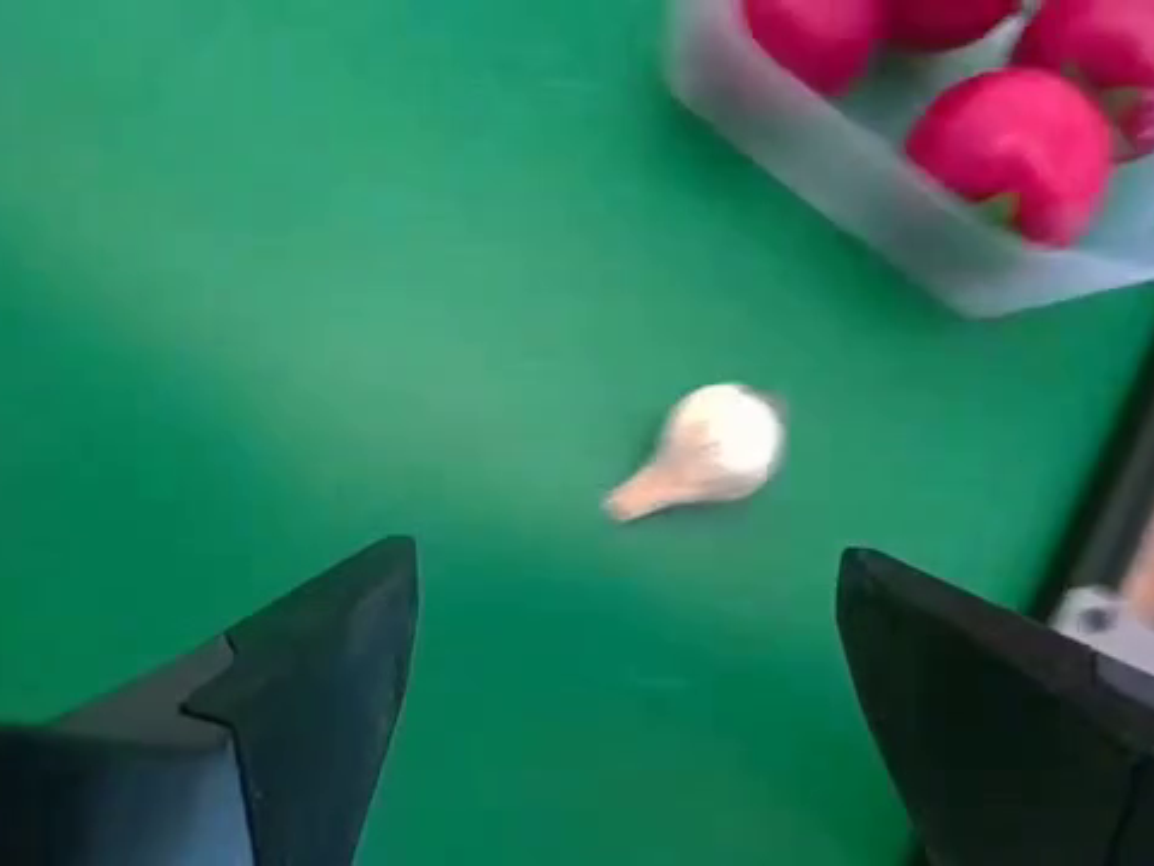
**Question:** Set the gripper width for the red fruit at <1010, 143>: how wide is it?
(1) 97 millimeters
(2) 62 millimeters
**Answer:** (2)

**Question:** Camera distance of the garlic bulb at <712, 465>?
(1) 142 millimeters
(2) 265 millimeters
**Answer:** (2)

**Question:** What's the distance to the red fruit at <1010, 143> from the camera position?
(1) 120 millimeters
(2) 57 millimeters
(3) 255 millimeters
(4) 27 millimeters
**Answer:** (3)

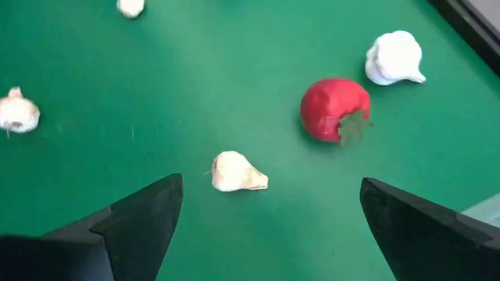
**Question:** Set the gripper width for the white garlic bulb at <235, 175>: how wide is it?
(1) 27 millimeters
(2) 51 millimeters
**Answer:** (2)

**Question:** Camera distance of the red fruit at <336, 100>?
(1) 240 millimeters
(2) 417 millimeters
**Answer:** (1)

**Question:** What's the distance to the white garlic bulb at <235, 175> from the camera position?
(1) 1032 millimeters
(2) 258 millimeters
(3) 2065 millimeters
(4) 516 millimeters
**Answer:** (2)

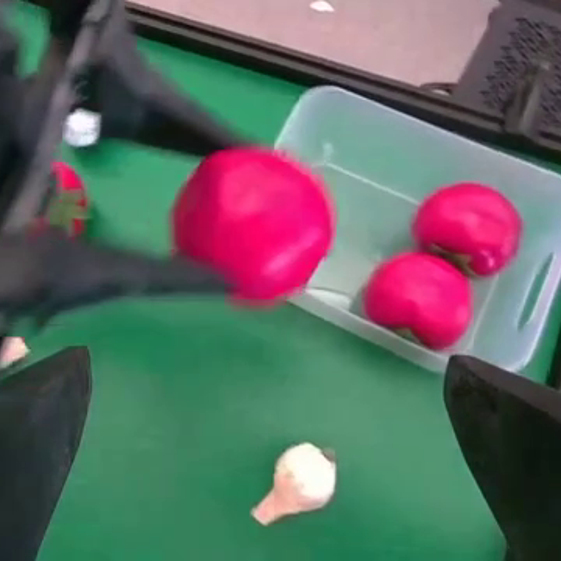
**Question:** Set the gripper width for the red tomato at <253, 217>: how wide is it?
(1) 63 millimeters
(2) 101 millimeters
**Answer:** (1)

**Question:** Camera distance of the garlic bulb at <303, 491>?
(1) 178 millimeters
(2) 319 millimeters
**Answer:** (2)

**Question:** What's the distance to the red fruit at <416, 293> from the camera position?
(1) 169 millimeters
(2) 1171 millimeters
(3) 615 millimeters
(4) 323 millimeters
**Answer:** (4)

